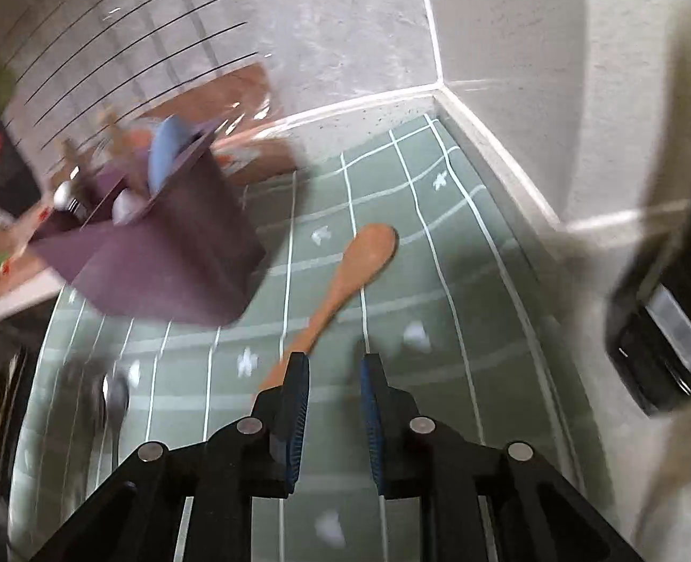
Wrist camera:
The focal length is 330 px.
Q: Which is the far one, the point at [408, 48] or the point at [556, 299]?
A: point at [408, 48]
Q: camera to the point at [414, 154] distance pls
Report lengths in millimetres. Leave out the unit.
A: 243
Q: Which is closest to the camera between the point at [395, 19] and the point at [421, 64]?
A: point at [395, 19]
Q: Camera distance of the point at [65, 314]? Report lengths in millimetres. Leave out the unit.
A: 263
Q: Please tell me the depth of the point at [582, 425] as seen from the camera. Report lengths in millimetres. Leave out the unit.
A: 104
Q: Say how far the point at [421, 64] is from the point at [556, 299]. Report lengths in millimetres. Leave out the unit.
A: 223
